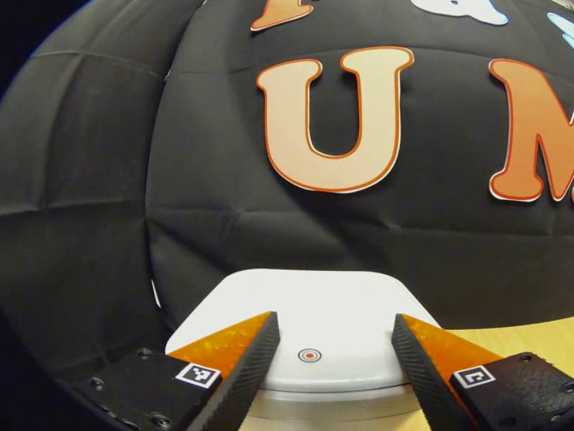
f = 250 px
Q1. depth check: the surface at (468,190) vs the surface at (412,244), which is farther
Reply in plain English.
A1. I think the surface at (412,244).

Q2. What's the depth of the surface at (434,173) in this frame? Reply in plain English.
A2. It's roughly 36.8 centimetres from the lens.

Q3. Nearer to camera: the surface at (191,310), or the surface at (452,213)? Reply in plain English.
A3. the surface at (452,213)

Q4. I'd like the distance from the camera to the surface at (495,167). Reply in plain English.
A4. About 30.6 centimetres.

Q5. Depth reading at the surface at (179,72)? Reply in plain English.
A5. 54.1 centimetres.

